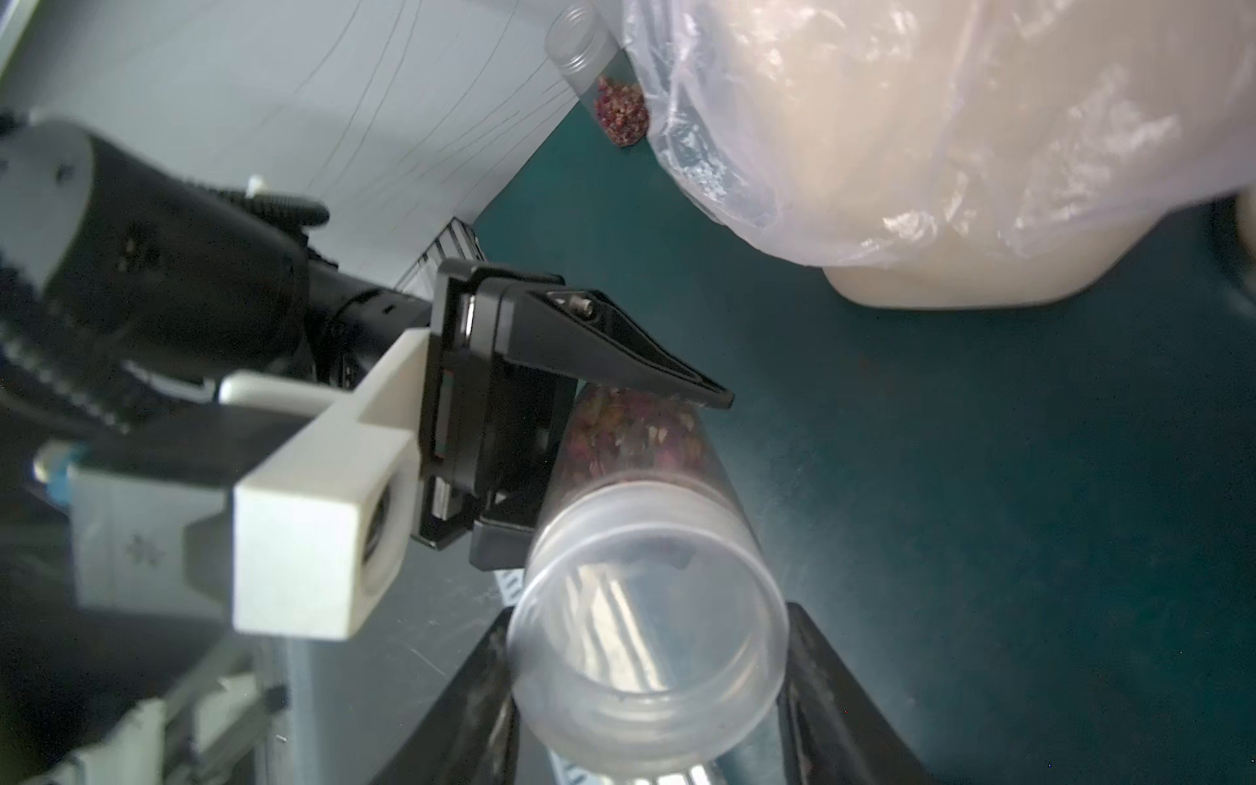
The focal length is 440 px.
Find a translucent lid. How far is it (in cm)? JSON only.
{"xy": [647, 636], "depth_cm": 8.8}
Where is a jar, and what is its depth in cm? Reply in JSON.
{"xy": [582, 47], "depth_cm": 44.6}
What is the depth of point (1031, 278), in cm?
26.1
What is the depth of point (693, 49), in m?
0.169
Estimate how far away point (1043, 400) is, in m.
0.293
